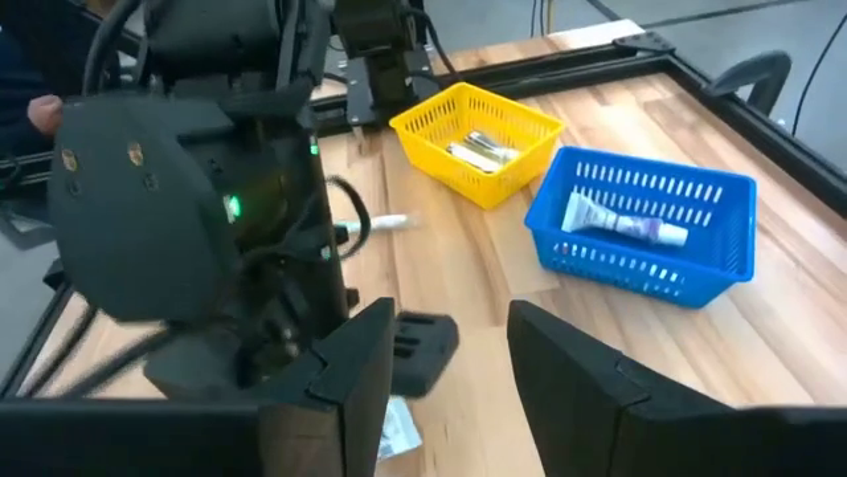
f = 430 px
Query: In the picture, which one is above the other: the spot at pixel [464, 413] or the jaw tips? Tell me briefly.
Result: The jaw tips appear above the spot at pixel [464, 413] in the picture.
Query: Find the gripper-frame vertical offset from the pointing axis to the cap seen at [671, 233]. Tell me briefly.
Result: Move the gripper 6.6 centimeters down.
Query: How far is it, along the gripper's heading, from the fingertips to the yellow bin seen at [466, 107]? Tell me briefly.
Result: 43.4 centimeters or so.
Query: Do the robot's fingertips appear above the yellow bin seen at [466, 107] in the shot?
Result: No.
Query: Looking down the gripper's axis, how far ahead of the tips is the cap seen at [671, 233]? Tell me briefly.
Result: About 24.3 centimeters, forward only.
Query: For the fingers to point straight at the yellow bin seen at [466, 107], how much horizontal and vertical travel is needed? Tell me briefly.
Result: 4.3 centimeters right and 2.3 centimeters up, then it's aligned.
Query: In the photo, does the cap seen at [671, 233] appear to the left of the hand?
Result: No
